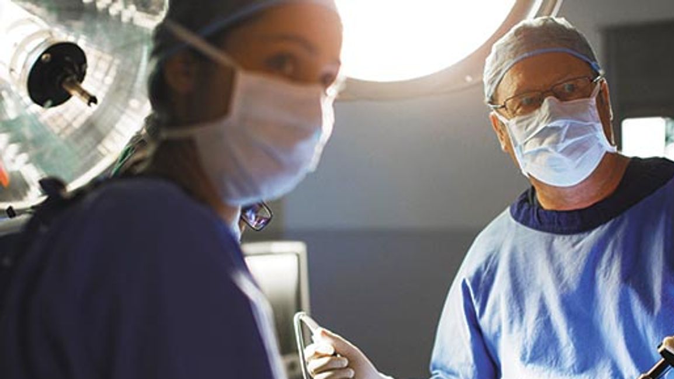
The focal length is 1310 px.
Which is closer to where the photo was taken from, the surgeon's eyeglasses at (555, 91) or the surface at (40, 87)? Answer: the surface at (40, 87)
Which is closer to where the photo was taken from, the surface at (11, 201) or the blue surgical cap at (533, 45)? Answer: the surface at (11, 201)
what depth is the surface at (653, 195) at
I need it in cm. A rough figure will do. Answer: 179 centimeters
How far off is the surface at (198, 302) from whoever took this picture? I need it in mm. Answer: 1119 millimeters
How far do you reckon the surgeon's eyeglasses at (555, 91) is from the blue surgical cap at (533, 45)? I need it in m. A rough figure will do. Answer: 0.07 meters
